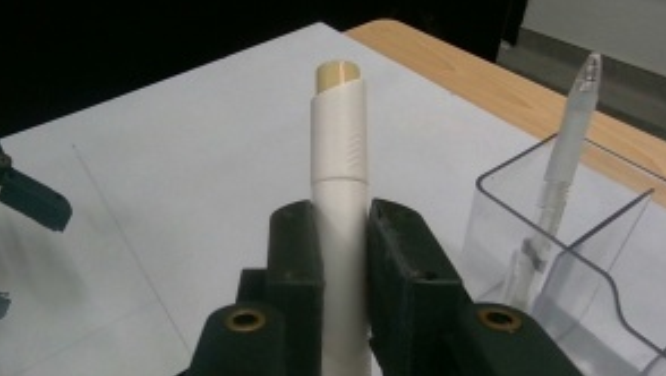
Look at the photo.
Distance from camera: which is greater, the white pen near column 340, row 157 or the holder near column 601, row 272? The holder.
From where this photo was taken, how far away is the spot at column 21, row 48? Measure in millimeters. 732 millimeters.
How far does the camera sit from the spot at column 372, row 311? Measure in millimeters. 89 millimeters.
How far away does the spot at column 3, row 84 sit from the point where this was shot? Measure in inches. 28.8 inches.
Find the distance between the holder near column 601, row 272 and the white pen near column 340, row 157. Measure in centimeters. 12.2 centimeters.
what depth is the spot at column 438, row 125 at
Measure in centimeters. 40.9 centimeters.
